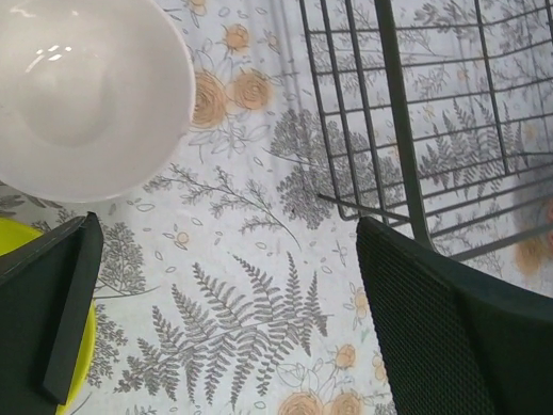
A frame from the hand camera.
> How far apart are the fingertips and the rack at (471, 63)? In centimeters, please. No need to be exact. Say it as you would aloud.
thirty-nine centimetres
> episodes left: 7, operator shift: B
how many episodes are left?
7 episodes
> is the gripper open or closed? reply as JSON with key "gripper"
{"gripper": "open"}
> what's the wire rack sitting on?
a floral-patterned tablecloth
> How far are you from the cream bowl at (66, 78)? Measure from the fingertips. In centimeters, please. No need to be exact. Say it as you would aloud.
seventeen centimetres
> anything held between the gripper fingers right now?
no, nothing
